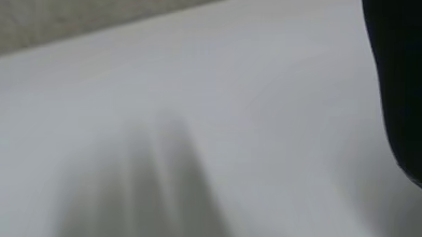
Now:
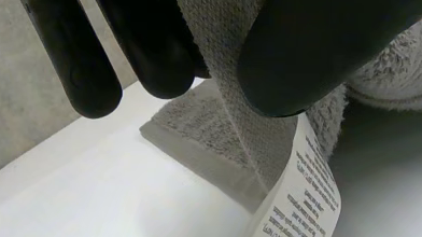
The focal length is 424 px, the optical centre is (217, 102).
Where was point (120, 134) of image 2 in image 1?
[10, 94]
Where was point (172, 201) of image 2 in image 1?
[9, 191]
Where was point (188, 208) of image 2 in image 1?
[17, 204]
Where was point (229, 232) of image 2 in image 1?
out of view
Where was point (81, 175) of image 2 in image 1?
out of view
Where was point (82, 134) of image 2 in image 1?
out of view
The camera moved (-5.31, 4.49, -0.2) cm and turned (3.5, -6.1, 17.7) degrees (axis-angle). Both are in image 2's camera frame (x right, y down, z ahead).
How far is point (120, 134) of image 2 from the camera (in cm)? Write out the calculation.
Same point in image 1: (10, 94)
Lens distortion: small
Corrected for the turn = (10, 94) rotated by (-3.5, 6.1, -17.7) degrees = (73, 173)
Parallax in x = 73 - 120 = -47 px
Pixels from centre = 73 - 217 = -144 px
Depth = (focal length * move right - pixels from centre * move ahead) / parallax = (424 * (-5.31) - (-144) * (-0.2)) / (-47) = (-2251.44 - 28.8) / (-47) = -2280.24 / (-47) = 48.5 cm
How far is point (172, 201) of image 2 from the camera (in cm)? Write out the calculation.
Same point in image 1: (9, 191)
Lens distortion: small
Corrected for the turn = (9, 191) rotated by (-3.5, 6.1, -17.7) degrees = (98, 265)
Parallax in x = 98 - 172 = -74 px
Pixels from centre = 98 - 217 = -119 px
Depth = (focal length * move right - pixels from centre * move ahead) / parallax = (424 * (-5.31) - (-119) * (-0.2)) / (-74) = (-2251.44 - 23.8) / (-74) = -2275.24 / (-74) = 30.7 cm
